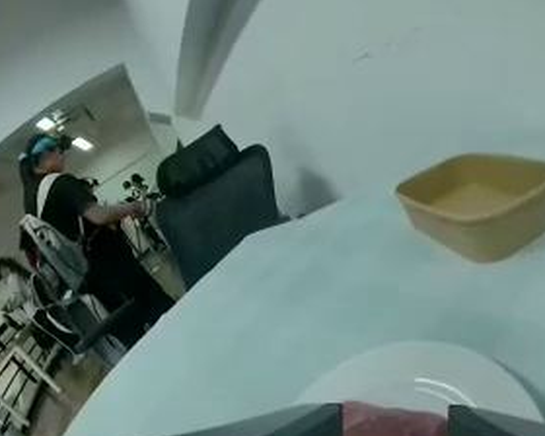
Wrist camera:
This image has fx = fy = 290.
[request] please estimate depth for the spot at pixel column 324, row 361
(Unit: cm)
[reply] 21.0 centimetres
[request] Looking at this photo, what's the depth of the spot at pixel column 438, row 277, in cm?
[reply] 21.0 centimetres
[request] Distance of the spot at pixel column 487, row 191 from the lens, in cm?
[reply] 27.3 centimetres
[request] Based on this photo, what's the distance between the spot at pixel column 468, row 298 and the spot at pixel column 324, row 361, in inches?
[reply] 4.8 inches
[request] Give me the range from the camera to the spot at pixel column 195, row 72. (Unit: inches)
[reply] 73.9 inches
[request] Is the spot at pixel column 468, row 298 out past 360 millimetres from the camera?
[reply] No
